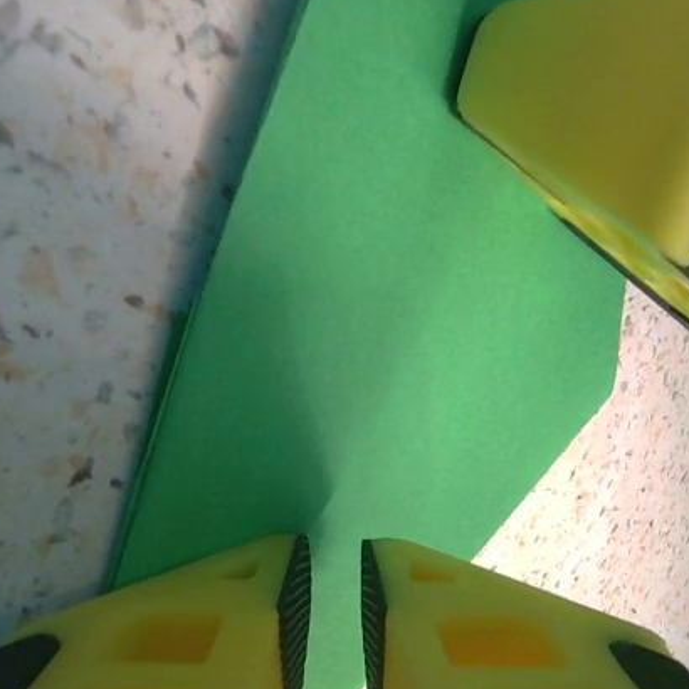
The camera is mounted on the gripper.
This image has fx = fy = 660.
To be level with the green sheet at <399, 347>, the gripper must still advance 2.0 cm.
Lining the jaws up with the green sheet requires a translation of 1.0 cm right and 2.5 cm up.
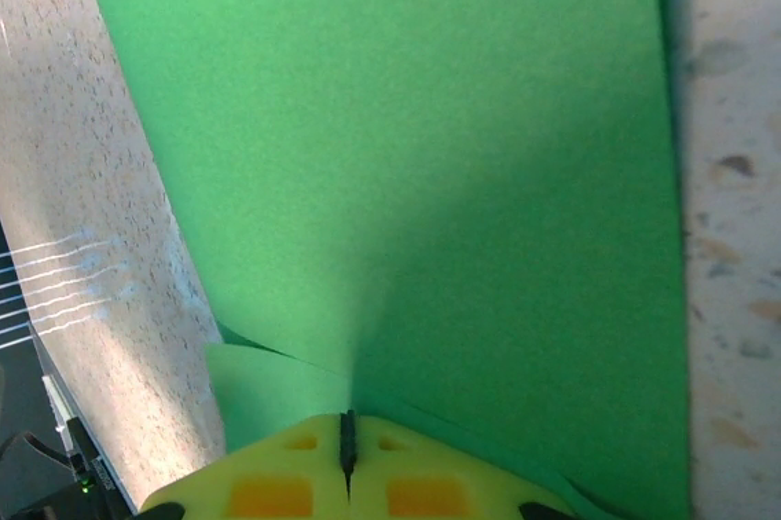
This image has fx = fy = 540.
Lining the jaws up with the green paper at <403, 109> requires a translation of 0.6 cm right and 5.8 cm up.
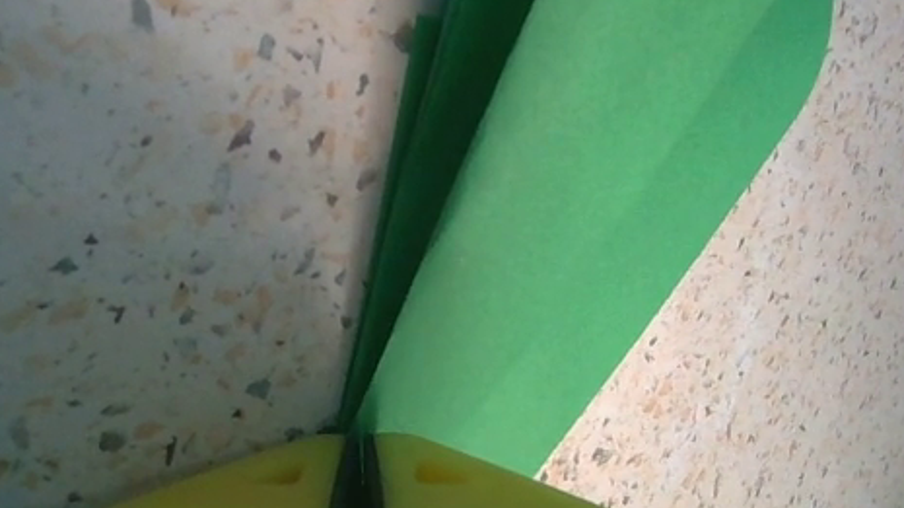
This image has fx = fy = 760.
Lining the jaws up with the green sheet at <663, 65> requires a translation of 4.5 cm right and 3.9 cm up.
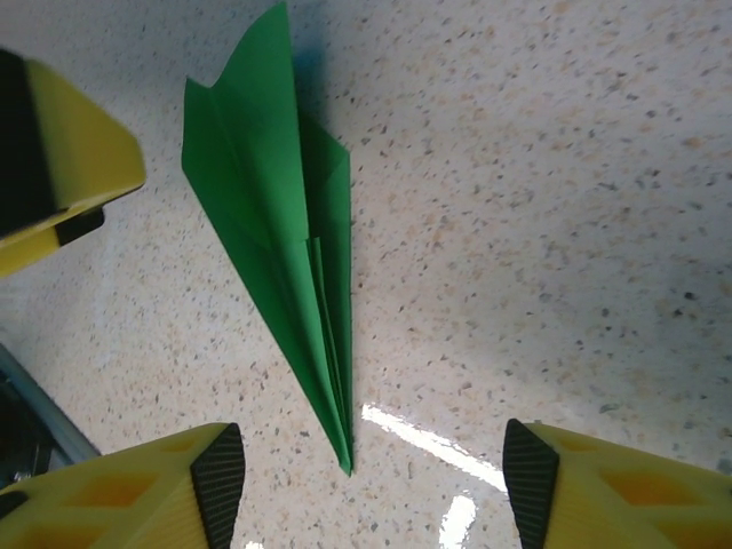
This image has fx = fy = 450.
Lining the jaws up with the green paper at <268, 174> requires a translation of 4.7 cm left and 2.5 cm up.
